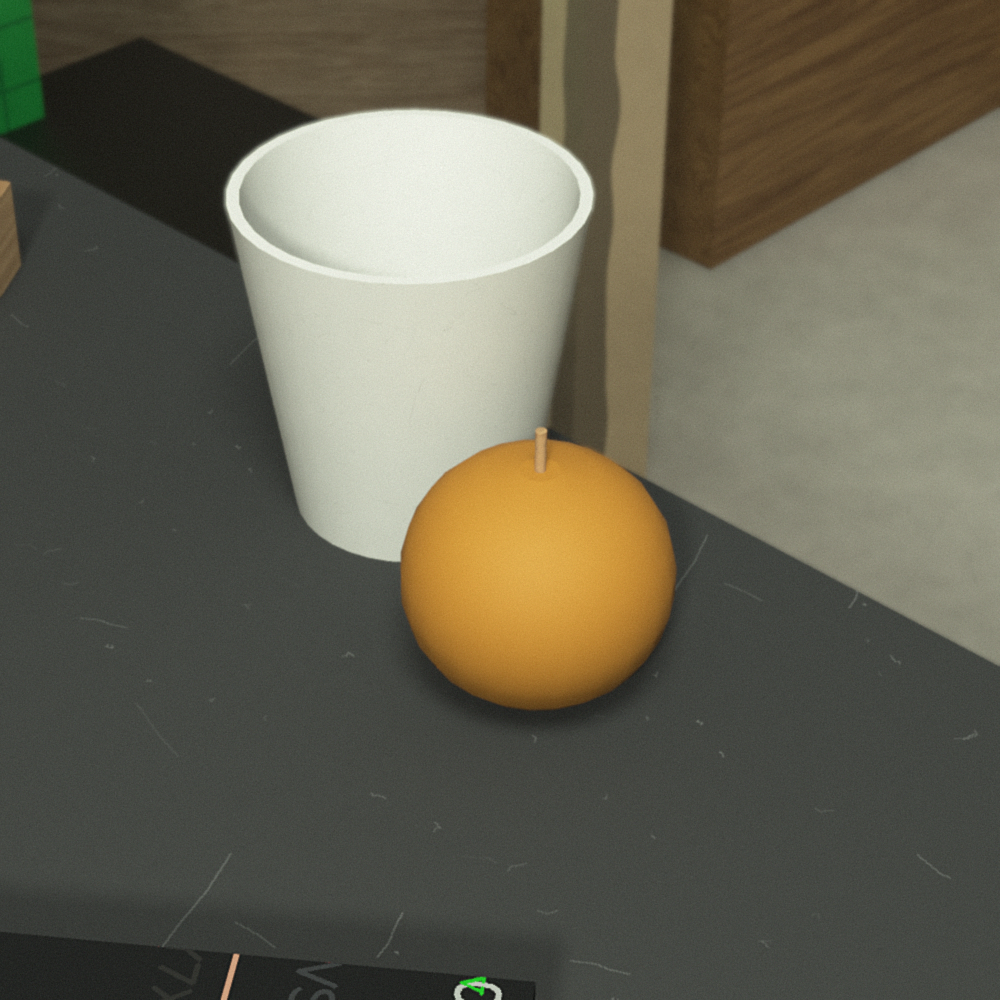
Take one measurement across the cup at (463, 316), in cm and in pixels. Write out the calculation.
Real span ≈ 7.5 cm
Opposite edges: (264, 364), (574, 290)
Span in the image = √((574 - 264)² + (364 - 290)²) = 319 px
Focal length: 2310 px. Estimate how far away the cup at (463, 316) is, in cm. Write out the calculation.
Distance = focal length × real span / span in the image = 2310 × 7.5 / 319 = 54.3 cm
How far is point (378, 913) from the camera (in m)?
0.467
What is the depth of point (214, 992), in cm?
41.0
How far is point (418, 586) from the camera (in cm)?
49.7
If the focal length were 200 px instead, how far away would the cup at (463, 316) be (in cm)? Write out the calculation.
Distance = focal length × real span / span in the image = 200 × 7.5 / 319 = 4.7 cm
